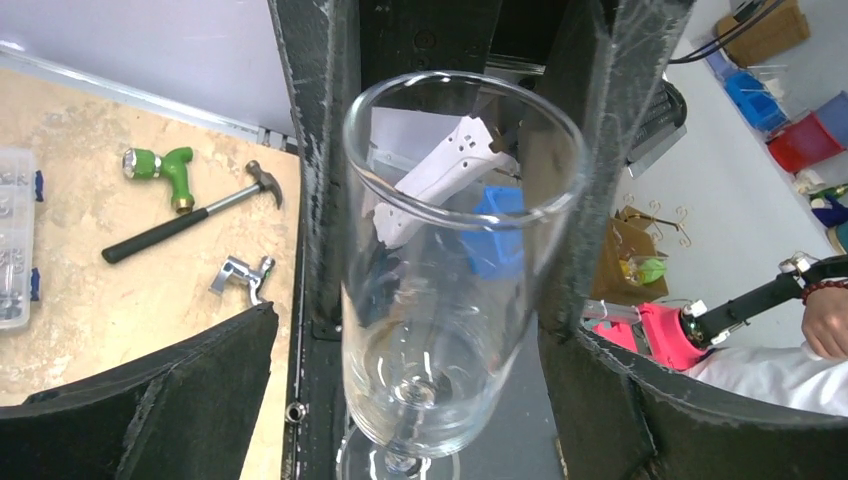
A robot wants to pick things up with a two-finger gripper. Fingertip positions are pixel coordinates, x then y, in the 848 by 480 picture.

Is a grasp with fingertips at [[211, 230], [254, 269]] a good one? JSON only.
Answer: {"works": false, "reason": "finger_hits_object"}

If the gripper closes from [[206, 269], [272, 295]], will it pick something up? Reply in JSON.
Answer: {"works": true}

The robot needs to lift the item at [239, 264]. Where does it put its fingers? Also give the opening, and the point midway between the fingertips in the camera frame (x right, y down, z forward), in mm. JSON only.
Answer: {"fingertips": [[213, 265], [269, 290]], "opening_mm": 76, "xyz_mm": [-248, 45, 562]}

